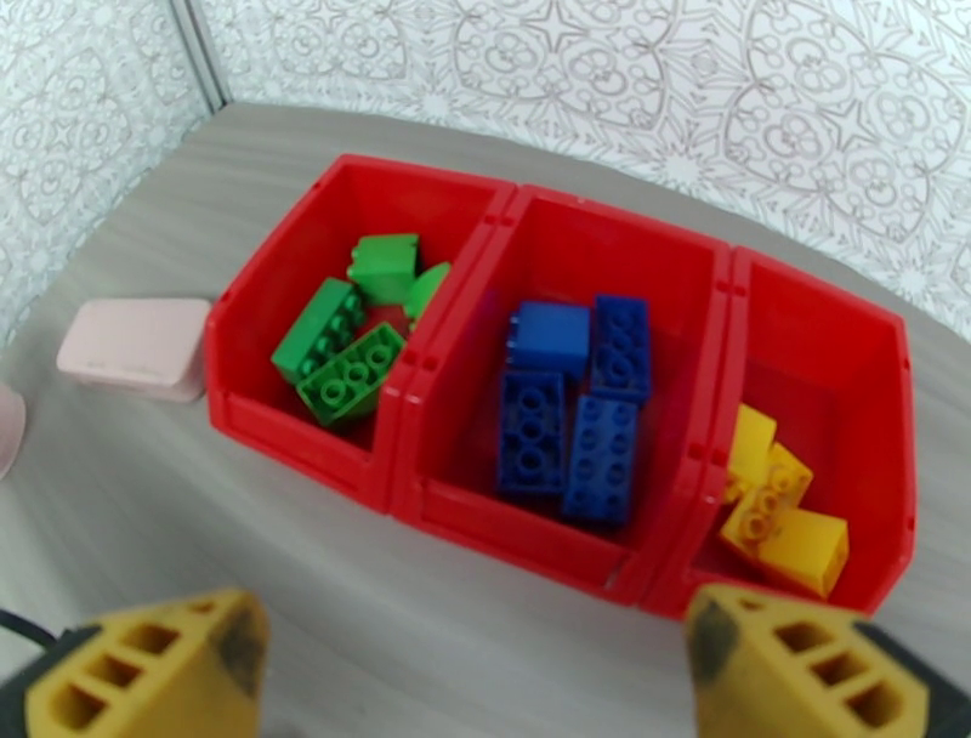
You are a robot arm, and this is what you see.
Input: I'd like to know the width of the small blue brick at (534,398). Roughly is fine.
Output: It measures about 3 centimeters.
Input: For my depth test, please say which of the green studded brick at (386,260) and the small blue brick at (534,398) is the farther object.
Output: It would be the green studded brick.
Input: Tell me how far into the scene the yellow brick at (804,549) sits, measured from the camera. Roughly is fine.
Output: Roughly 19 centimeters from the viewpoint.
